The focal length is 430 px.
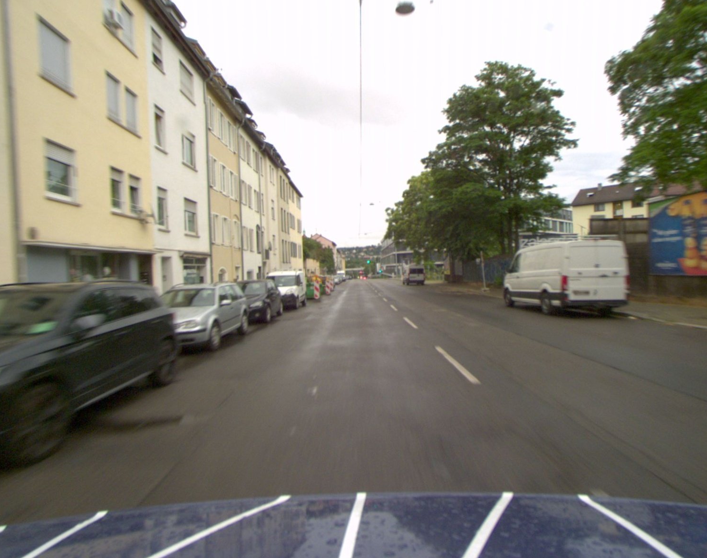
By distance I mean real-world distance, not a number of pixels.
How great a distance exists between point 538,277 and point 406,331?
4881 mm

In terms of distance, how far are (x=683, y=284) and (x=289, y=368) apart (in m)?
13.4

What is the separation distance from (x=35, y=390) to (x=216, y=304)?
243 inches

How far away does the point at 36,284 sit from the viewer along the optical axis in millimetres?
10640

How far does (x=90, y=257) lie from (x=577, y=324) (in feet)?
49.5

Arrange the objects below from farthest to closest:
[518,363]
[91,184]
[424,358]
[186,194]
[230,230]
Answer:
[230,230], [186,194], [91,184], [424,358], [518,363]

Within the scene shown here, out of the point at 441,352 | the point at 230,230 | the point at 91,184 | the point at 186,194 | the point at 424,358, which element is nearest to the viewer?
the point at 424,358

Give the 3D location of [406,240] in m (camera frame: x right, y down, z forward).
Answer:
(5.51, -3.97, 44.06)

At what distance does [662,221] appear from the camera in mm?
14686

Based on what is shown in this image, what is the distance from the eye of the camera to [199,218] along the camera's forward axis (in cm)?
2199

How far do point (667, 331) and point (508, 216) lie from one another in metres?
16.3

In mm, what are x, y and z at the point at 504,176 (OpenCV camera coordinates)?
(9540, -6445, 27002)

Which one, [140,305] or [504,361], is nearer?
[140,305]

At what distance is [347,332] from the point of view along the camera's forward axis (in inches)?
487

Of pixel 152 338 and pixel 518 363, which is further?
pixel 518 363

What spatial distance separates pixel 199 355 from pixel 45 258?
494 centimetres

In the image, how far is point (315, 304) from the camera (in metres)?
24.4

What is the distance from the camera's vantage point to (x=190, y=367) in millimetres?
8556

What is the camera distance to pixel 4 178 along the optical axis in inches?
377

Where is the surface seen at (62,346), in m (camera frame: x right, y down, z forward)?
(-2.95, 0.68, 4.46)

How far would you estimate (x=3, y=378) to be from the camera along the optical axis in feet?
12.0

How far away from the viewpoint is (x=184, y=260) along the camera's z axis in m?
19.6

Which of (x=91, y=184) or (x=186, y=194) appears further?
(x=186, y=194)
